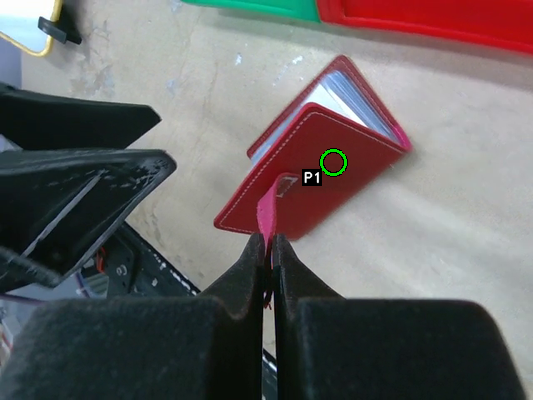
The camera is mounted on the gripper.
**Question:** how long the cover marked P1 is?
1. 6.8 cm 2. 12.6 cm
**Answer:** 2

